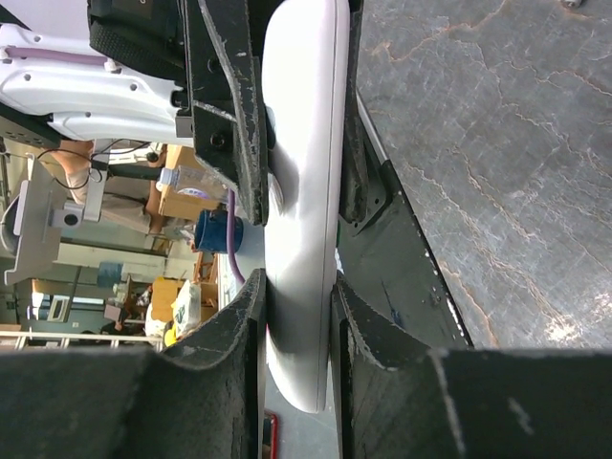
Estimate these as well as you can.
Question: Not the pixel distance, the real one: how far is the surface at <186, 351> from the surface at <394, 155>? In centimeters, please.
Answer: 35.7 cm

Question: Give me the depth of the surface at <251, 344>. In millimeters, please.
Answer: 83 mm

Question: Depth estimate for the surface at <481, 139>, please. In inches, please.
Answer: 11.7 in

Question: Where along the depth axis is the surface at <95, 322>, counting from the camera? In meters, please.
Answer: 4.398 m

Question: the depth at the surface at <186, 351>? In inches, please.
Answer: 2.8 in

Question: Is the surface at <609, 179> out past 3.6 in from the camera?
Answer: yes

